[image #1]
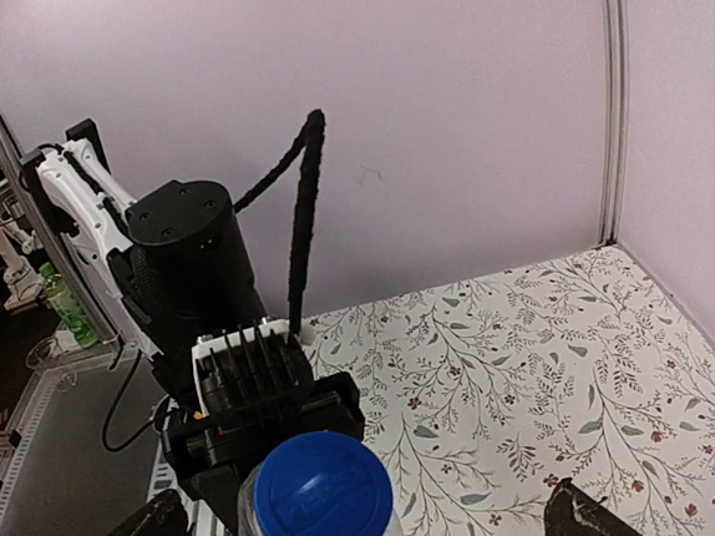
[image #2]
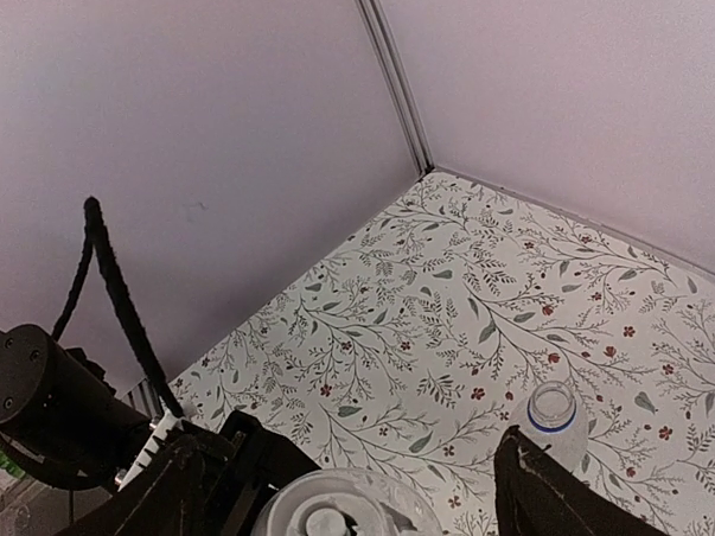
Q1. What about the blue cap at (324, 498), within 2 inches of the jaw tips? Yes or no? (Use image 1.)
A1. yes

